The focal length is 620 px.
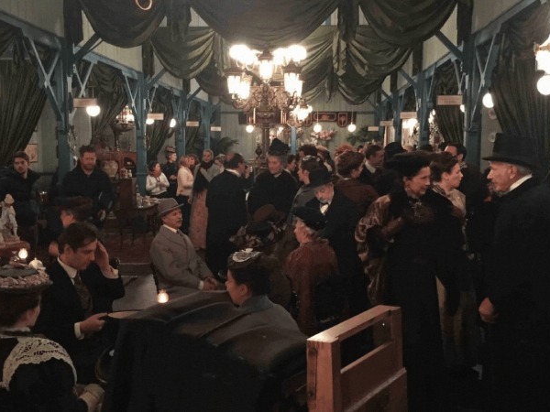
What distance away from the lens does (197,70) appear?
10.4m

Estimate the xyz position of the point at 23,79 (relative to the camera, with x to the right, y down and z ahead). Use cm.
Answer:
(-414, -209, 1008)

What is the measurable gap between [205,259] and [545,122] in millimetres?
4829

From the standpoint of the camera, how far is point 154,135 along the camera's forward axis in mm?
17719

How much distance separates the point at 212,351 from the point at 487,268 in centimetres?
217

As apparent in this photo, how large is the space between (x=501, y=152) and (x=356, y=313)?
148 cm

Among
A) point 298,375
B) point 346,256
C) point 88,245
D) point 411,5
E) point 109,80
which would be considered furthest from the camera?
point 109,80

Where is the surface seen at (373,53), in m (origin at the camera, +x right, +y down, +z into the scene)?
(1.60, -2.48, 10.08)

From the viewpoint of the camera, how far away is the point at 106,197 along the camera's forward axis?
6.71 meters

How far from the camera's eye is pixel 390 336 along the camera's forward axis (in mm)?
2316

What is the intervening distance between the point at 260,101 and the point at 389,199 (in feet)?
15.6

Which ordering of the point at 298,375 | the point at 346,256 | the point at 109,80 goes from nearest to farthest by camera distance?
1. the point at 298,375
2. the point at 346,256
3. the point at 109,80

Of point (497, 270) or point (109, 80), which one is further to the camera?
point (109, 80)

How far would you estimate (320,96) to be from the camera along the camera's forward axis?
2572cm

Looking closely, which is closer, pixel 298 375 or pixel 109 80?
pixel 298 375

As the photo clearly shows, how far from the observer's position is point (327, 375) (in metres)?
1.83

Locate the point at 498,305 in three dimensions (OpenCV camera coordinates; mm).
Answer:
(1219, 543, 3411)

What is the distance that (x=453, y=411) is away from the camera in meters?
3.75

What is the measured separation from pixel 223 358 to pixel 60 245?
157 centimetres

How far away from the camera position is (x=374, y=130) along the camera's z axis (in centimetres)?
2220

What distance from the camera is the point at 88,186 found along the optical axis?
6.62 meters

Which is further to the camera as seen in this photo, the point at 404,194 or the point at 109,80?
the point at 109,80

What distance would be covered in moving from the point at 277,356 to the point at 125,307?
175 inches
